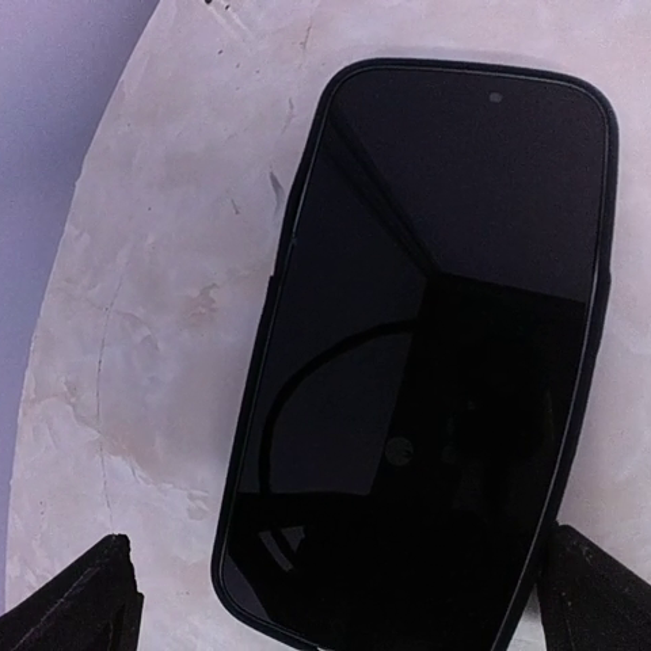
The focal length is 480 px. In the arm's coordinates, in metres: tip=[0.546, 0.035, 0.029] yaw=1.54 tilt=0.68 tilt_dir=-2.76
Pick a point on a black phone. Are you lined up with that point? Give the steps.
Black phone: pixel (433, 318)
Where the gripper would land if it went straight down: (347, 552)
Error right in the image: about 0.021 m
Error up in the image: about 0.053 m
Image right, in the arm's axes = (cos(yaw), sin(yaw)) = (cos(1.54), sin(1.54)) = (0.031, 1.000)
Image up, in the arm's axes = (-sin(yaw), cos(yaw)) = (-1.000, 0.031)
Move = error right * image right + error up * image up = 0.021 * (0.031, 1.000) + 0.053 * (-1.000, 0.031) = (-0.052, 0.023) m
Goal = tip + move = (0.546, 0.035) + (-0.052, 0.023) = (0.494, 0.058) m
Length of the move = sqrt((-0.052)^2 + 0.023^2) = 0.057 m
Lined up (within 0.02 m)? 0.057 >= 0.02, so no
